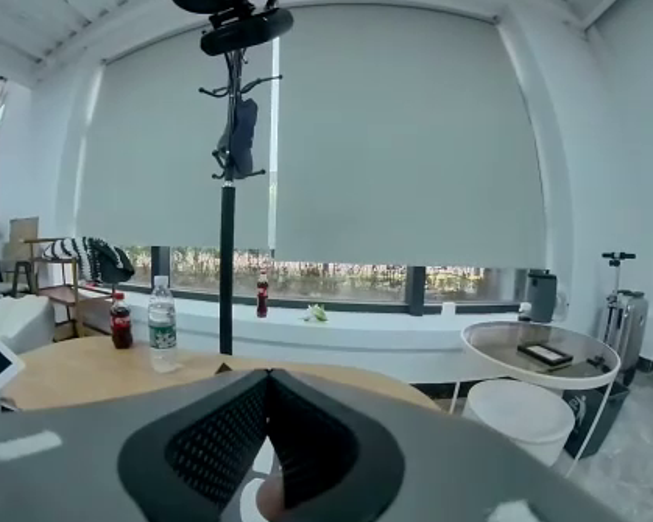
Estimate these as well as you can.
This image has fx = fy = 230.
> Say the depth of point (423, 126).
Around 1242 millimeters.
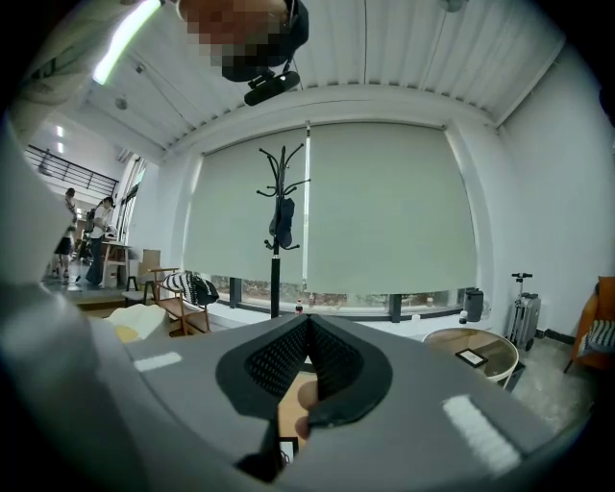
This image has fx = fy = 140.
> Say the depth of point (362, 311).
Around 1247 millimeters.
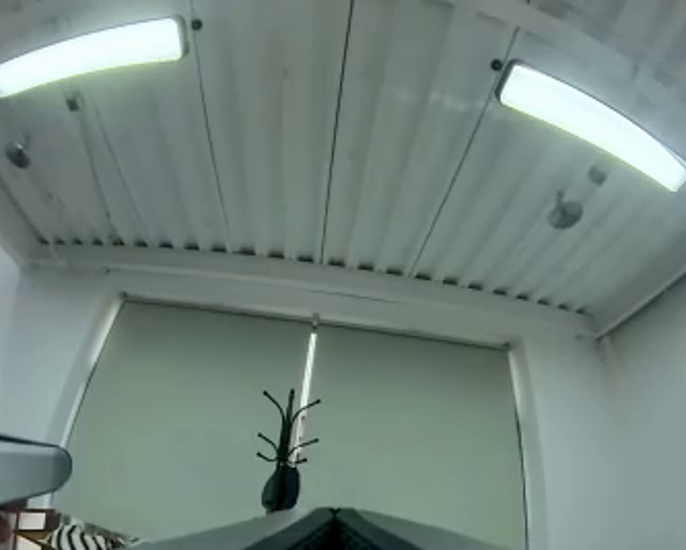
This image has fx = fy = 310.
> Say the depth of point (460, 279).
Around 2487 millimeters.
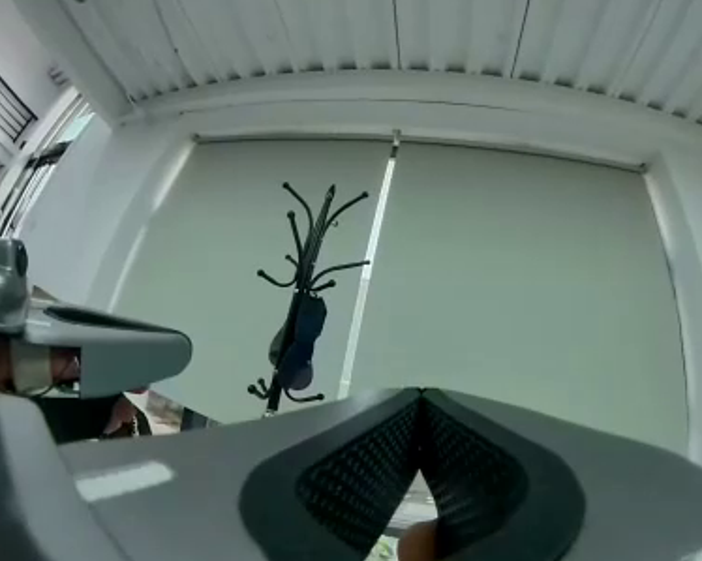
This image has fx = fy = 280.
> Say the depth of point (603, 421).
Around 873 millimeters.
